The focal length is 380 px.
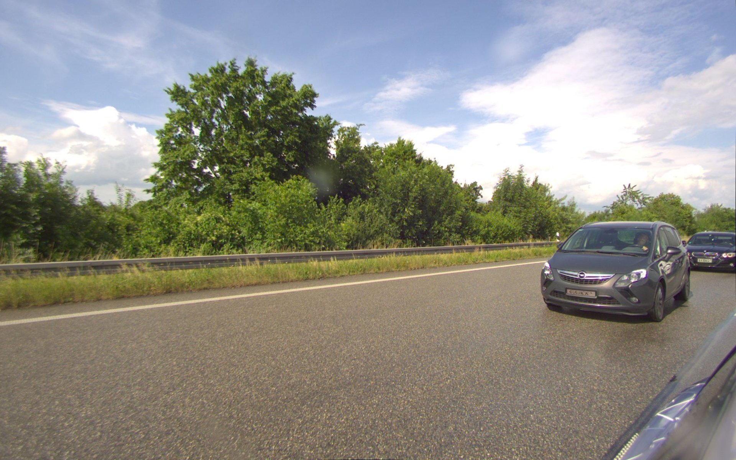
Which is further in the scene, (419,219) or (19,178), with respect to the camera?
(419,219)

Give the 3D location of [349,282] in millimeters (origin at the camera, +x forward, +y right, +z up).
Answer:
(10342, -371, -1481)

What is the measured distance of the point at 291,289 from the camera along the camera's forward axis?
919 centimetres

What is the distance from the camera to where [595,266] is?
6350 millimetres

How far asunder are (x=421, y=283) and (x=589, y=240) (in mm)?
4025

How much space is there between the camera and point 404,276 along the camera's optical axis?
11723 mm

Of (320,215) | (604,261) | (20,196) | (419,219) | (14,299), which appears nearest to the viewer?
(604,261)

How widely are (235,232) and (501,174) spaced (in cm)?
2075

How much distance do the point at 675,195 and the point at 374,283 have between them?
80.4m

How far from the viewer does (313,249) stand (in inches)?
558

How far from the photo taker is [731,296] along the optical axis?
8.20 m

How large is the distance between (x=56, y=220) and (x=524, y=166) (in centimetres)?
2786

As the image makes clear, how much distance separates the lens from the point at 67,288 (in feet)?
25.0

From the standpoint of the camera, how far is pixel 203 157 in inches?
786

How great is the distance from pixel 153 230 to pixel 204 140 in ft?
26.6

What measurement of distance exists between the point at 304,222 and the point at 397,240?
6.04m

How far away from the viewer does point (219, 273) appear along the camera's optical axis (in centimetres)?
983

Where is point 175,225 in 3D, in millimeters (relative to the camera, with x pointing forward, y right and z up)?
(13231, -6514, 1)

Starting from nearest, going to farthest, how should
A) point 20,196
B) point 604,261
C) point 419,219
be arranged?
1. point 604,261
2. point 20,196
3. point 419,219

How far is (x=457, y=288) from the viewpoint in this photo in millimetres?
9303

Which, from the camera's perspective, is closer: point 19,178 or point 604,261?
point 604,261

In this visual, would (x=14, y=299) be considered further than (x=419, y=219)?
No

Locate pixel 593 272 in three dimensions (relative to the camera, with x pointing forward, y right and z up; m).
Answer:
(6.30, 3.82, -0.75)
